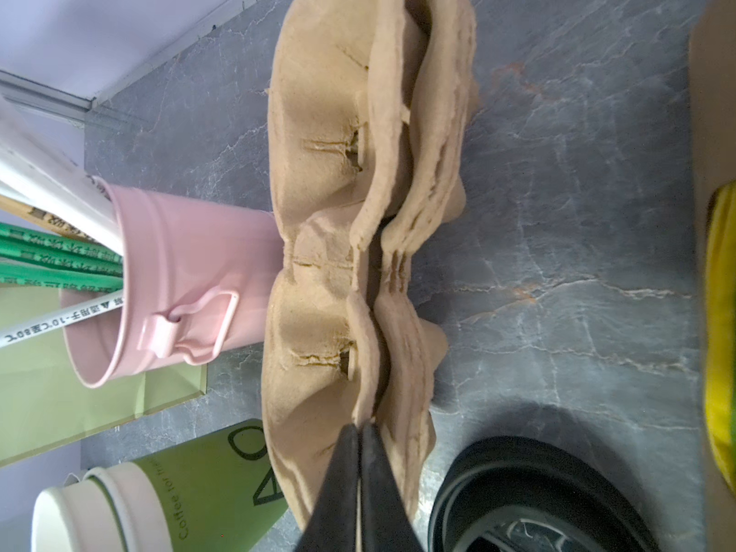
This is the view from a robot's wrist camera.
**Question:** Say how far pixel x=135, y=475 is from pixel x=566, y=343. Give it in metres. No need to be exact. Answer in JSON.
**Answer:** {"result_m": 0.22}

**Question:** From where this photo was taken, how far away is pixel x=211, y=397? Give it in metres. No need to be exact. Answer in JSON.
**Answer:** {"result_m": 0.29}

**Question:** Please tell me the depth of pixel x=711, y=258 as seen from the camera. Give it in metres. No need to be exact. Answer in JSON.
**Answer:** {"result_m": 0.09}

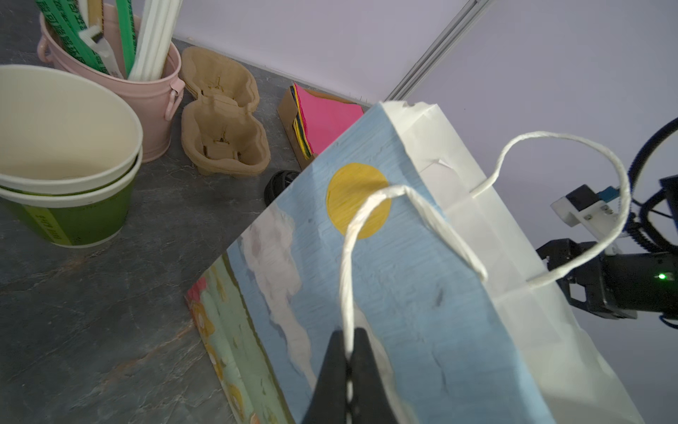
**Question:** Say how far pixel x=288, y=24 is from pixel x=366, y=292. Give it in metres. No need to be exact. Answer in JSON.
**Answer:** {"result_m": 0.57}

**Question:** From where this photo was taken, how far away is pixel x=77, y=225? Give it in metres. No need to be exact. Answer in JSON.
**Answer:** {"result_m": 0.19}

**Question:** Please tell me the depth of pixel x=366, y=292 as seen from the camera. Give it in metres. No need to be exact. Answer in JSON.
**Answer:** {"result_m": 0.11}

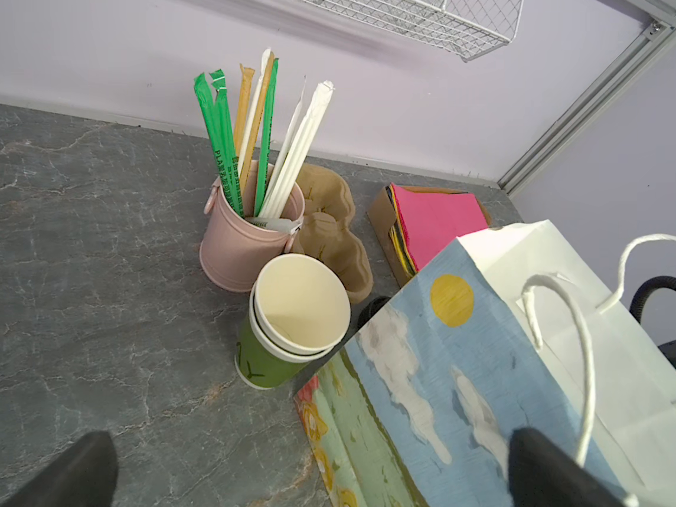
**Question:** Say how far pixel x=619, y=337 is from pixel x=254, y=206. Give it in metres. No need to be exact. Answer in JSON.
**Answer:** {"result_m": 0.35}

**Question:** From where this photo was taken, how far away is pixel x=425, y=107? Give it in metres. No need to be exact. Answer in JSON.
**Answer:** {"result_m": 0.73}

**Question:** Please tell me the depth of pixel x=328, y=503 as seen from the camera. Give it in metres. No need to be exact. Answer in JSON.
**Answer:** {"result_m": 0.39}

